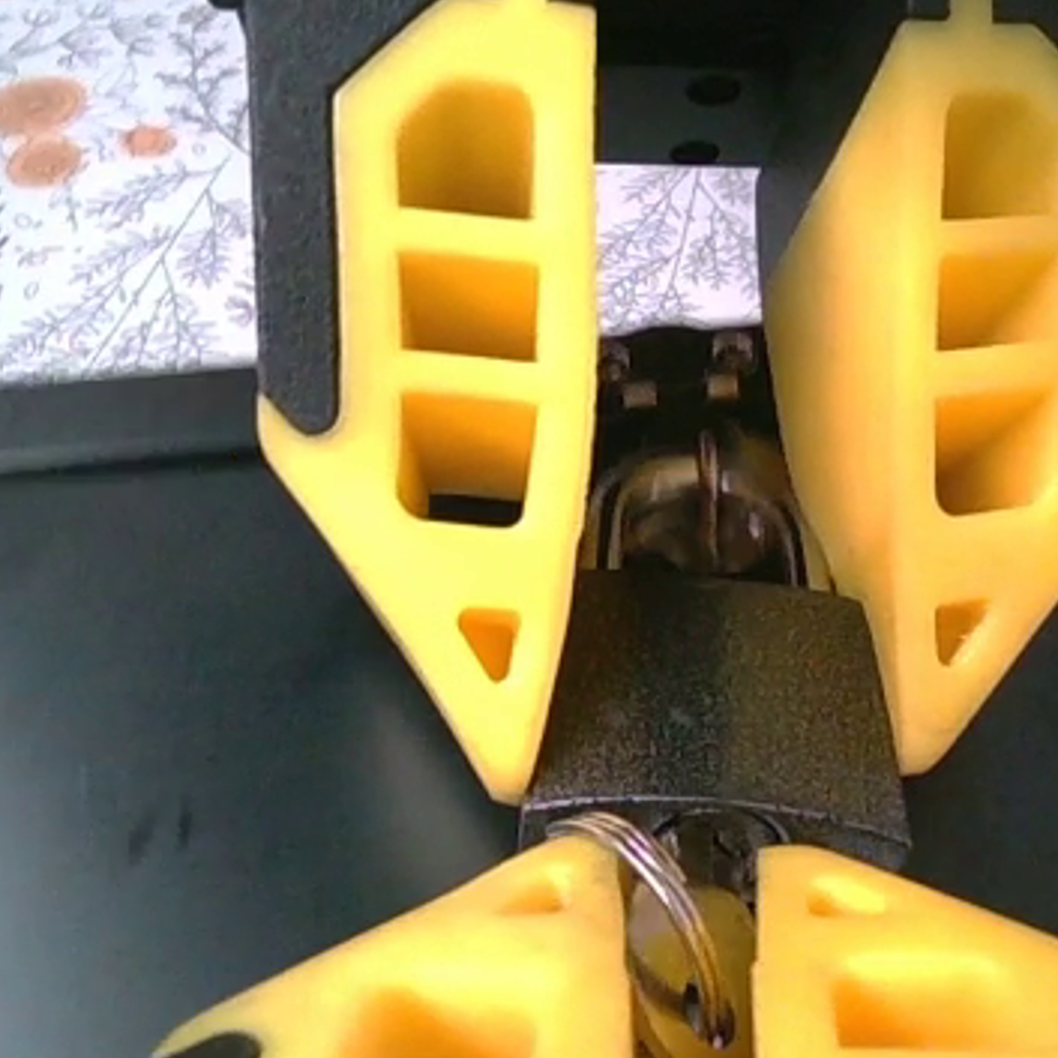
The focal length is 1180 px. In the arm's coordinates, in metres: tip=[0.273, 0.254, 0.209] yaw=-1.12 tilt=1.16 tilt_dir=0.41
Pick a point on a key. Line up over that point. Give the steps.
Key: at (714, 969)
Going straight down, the gripper lands at: (692, 897)
Offset right in the image ≈ 0.001 m
Offset up in the image ≈ -0.006 m
Image right, in the arm's axes = (cos(yaw), sin(yaw)) = (cos(-1.12), sin(-1.12)) = (0.436, -0.900)
Image up, in the arm's axes = (-sin(yaw), cos(yaw)) = (0.900, 0.436)
Move = offset right × image right + offset up × image up = 0.001 × (0.436, -0.900) + (-0.006) × (0.900, 0.436) = (-0.005, -0.004) m
Goal = tip + move = (0.273, 0.254) + (-0.005, -0.004) = (0.268, 0.250) m
Length of the move = √((-0.005)² + (-0.004)²) = 0.006 m
Lined up before the move (within 0.02 m)? 0.006 < 0.02, so yes
